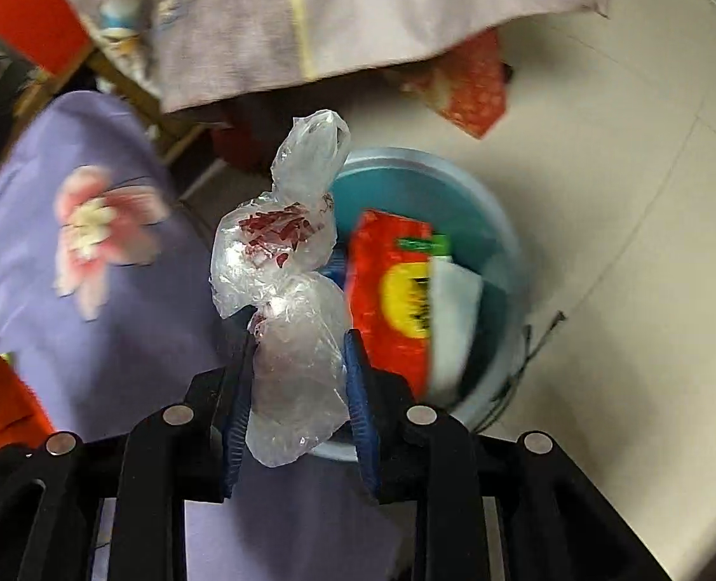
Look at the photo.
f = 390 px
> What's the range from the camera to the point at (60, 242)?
about 30.9 centimeters
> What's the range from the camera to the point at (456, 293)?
about 36.8 centimeters
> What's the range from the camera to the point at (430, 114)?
about 81.7 centimeters
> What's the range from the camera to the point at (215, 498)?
about 6.8 centimeters
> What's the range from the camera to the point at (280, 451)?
about 12.2 centimeters
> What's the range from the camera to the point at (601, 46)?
about 69.9 centimeters
